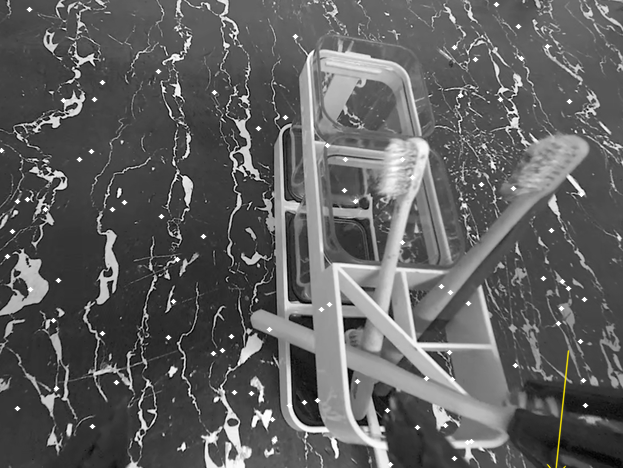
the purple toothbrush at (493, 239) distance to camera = 18 cm
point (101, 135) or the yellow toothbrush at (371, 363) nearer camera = The yellow toothbrush at (371, 363)
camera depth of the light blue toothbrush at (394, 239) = 18 cm
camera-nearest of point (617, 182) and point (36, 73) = Point (36, 73)
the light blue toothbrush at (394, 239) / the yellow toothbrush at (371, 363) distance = 5 cm
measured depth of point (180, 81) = 32 cm
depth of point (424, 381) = 17 cm
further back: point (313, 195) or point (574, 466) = Point (313, 195)
